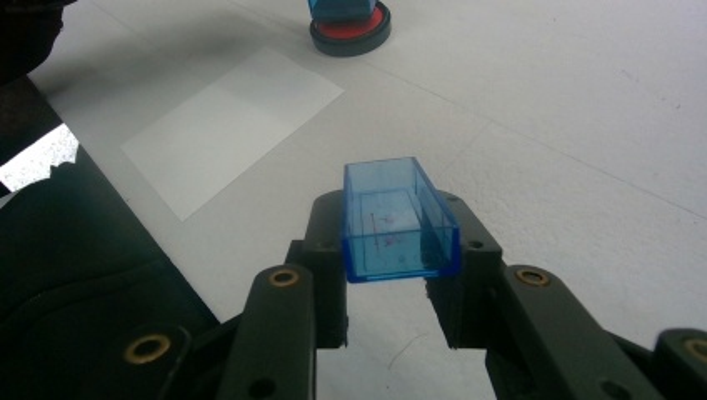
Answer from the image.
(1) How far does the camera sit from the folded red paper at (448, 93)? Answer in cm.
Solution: not in this picture
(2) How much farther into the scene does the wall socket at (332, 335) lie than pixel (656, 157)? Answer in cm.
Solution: no wall socket visible
(3) Depth reading at the paper at (234, 125)? Answer in cm.
Solution: 27.2
